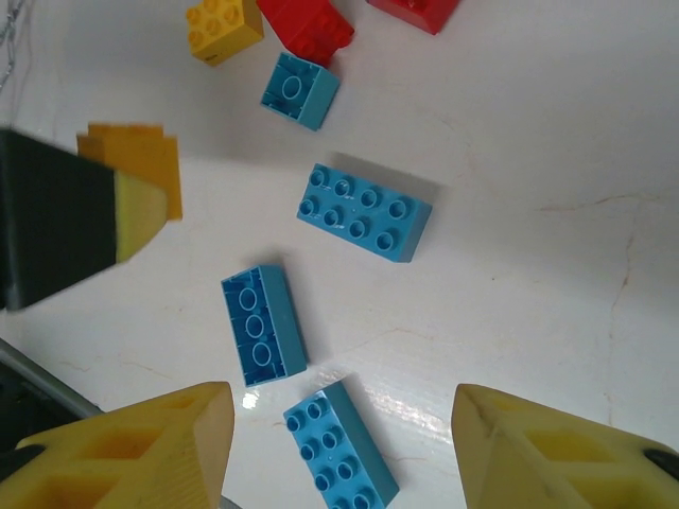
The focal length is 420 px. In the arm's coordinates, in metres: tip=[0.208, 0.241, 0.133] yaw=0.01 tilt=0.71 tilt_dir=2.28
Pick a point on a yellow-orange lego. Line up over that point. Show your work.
Yellow-orange lego: pixel (225, 27)
Where the gripper would land: (465, 338)
Gap right in the picture ≈ -0.140 m
Gap up in the picture ≈ 0.184 m
Picture right, in the arm's axes = (cos(yaw), sin(yaw)) = (cos(0.01), sin(0.01)) = (1.000, 0.010)
Picture up, in the arm's axes = (-sin(yaw), cos(yaw)) = (-0.010, 1.000)
Move = gap right * picture right + gap up * picture up = -0.140 * (1.000, 0.010) + 0.184 * (-0.010, 1.000) = (-0.142, 0.183) m
Target = tip + move = (0.208, 0.241) + (-0.142, 0.183) = (0.066, 0.424) m
Distance to move = sqrt((-0.142)^2 + 0.183^2) = 0.232 m
Already lined up (within 0.02 m)? 0.232 >= 0.02, so no
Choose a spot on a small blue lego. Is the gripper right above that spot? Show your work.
Small blue lego: pixel (337, 450)
Where the gripper would land: (465, 338)
Gap right in the picture ≈ -0.060 m
Gap up in the picture ≈ -0.059 m
Picture right, in the arm's axes = (cos(yaw), sin(yaw)) = (cos(0.01), sin(0.01)) = (1.000, 0.010)
Picture up, in the arm's axes = (-sin(yaw), cos(yaw)) = (-0.010, 1.000)
Move = gap right * picture right + gap up * picture up = -0.060 * (1.000, 0.010) + (-0.059) * (-0.010, 1.000) = (-0.059, -0.060) m
Target = tip + move = (0.208, 0.241) + (-0.059, -0.060) = (0.149, 0.181) m
Distance to move = sqrt((-0.059)^2 + (-0.060)^2) = 0.084 m
Lined up (within 0.02 m)? 0.084 >= 0.02, so no
